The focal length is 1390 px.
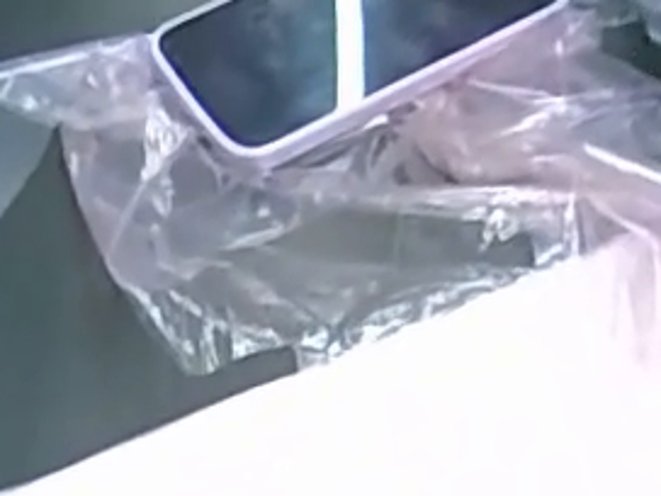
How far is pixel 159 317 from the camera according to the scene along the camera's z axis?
0.42 m

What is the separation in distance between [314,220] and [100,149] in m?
0.08

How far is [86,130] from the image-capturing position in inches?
19.15

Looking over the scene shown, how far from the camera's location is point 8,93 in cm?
50.0

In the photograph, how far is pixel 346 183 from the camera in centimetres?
46.9

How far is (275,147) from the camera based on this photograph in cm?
47.9

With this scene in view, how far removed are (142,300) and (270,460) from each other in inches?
2.44

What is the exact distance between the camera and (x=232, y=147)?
18.63 inches

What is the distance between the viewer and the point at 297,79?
49.4cm

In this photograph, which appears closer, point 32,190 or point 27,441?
point 27,441

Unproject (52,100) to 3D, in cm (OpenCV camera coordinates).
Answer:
(-10.0, -5.3, 49.5)

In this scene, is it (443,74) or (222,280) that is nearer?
(222,280)

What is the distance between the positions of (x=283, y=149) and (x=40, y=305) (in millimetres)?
99

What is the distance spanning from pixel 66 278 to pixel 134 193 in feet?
0.12

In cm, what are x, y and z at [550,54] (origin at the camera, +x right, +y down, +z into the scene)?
(7.7, -6.8, 49.0)

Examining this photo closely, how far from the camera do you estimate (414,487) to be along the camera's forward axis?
407 mm

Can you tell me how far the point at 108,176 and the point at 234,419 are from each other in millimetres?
99

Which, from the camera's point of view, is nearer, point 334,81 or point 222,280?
point 222,280

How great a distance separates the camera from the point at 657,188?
415 mm

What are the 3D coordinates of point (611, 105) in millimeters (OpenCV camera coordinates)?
(97, -49, 484)

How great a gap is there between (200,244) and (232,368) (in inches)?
1.87
